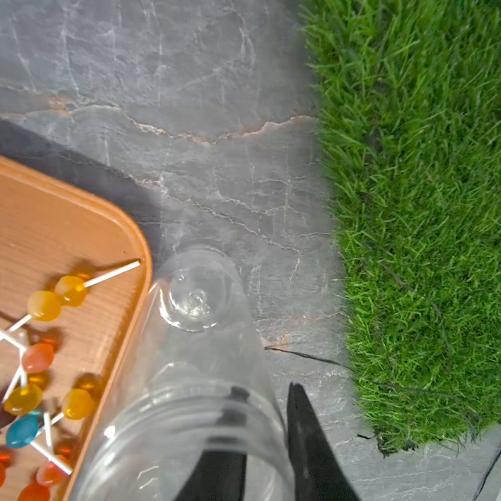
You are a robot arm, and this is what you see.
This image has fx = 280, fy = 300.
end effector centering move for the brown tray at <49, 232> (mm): left by 114, up by 27
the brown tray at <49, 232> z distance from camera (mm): 148
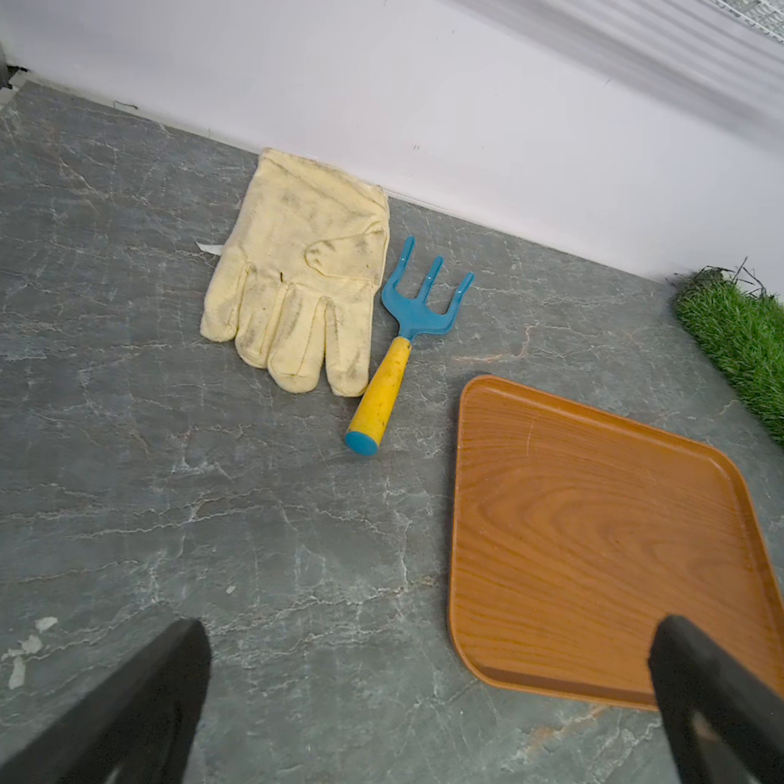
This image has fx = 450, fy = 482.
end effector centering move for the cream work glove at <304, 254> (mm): left by 102, up by 6
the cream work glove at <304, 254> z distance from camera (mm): 400
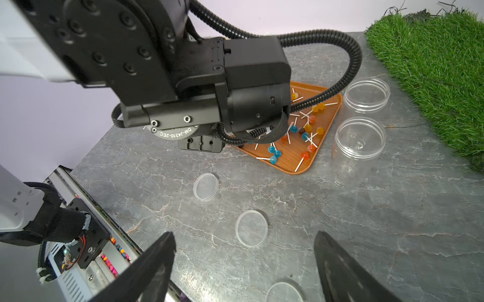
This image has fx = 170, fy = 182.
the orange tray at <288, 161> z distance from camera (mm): 339
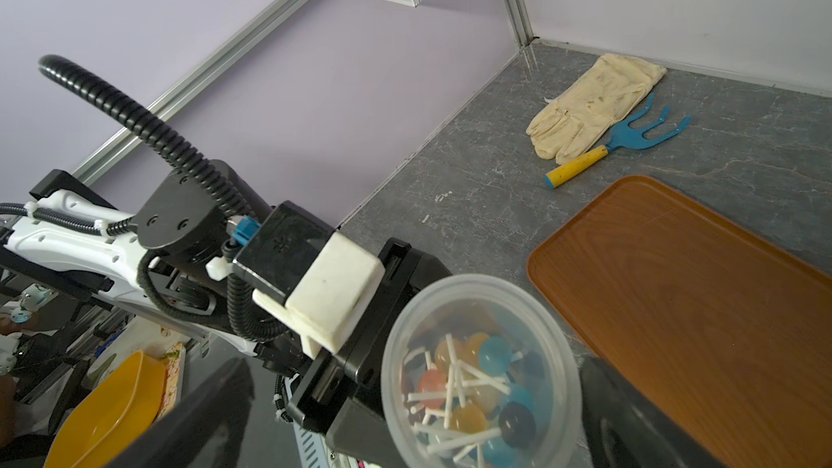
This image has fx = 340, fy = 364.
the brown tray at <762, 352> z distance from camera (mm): 338
